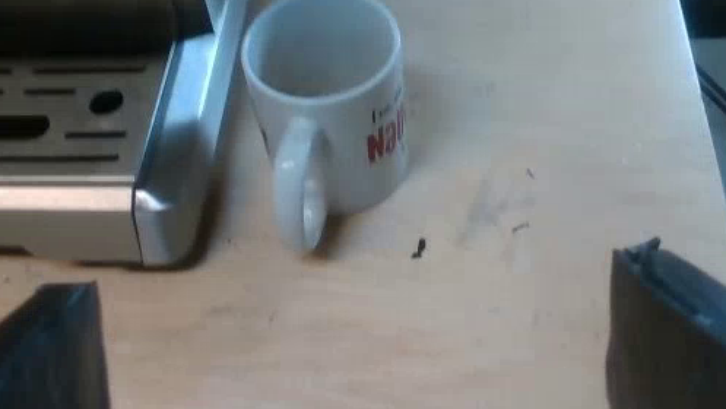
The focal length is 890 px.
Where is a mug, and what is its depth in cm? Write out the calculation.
Location: (329, 110)
Edges: (260, 133), (405, 100)
Apparent span = √((405 − 260)² + (133 − 100)²) = 149 px
Real span ≈ 7.8 cm
Depth = focal length × real span / apparent span = 890 × 7.8 / 149 = 46.6 cm
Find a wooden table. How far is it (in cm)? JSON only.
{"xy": [528, 38], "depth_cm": 57.9}
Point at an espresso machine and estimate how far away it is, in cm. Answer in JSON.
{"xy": [199, 67], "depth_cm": 51.3}
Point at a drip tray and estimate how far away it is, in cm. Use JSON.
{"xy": [18, 126], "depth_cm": 49.4}
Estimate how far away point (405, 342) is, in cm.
44.9
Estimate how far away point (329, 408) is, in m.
0.43
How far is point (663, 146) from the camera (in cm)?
51.2
